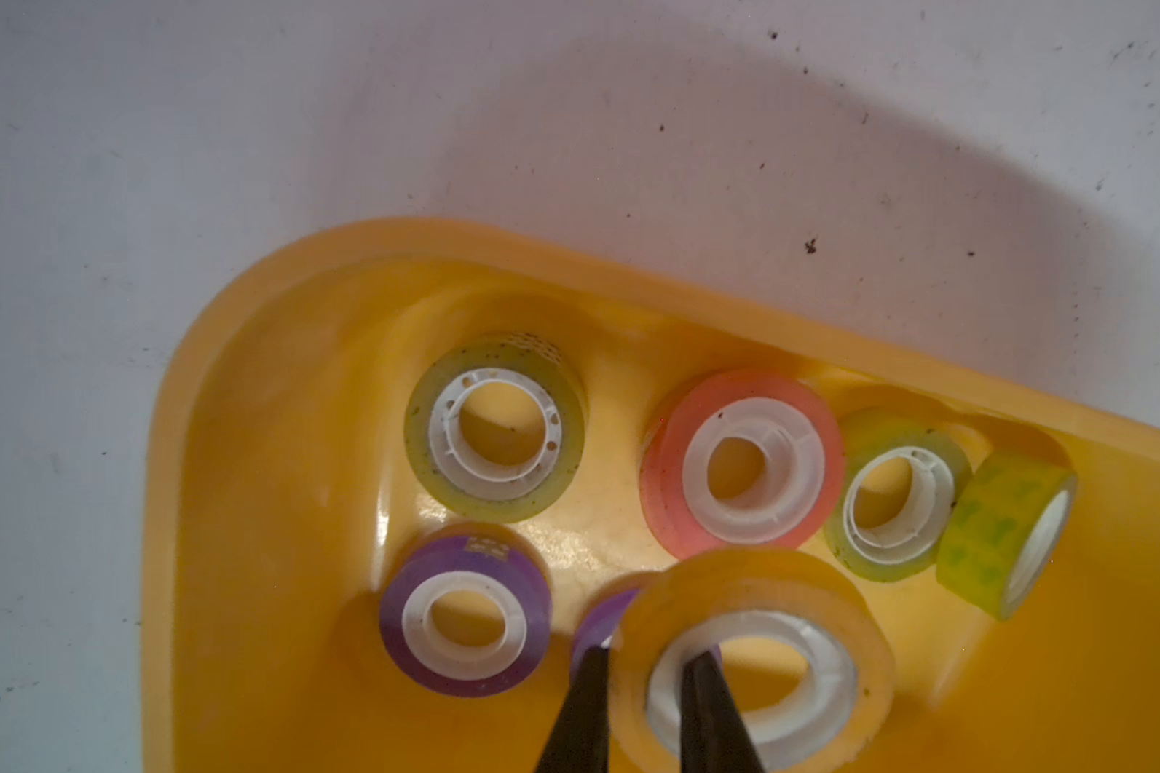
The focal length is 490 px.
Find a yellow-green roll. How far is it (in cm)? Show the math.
Position in the image: (487, 490)
Edge pixels: (495, 335), (495, 522)
Apparent span = 522 - 335 = 187 px
Physical span ≈ 4.9 cm
Depth = focal length * physical span / apparent span = 490 * 4.9 / 187 = 12.8 cm
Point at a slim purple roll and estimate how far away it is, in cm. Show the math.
Position in the image: (453, 560)
Edge pixels: (380, 608), (550, 622)
Apparent span = sqrt((550 - 380)^2 + (622 - 608)^2) = 171 px
Physical span ≈ 5.4 cm
Depth = focal length * physical span / apparent span = 490 * 5.4 / 171 = 15.5 cm
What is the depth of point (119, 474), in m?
0.15
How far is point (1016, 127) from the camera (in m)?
0.14
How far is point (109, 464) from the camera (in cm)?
14.6
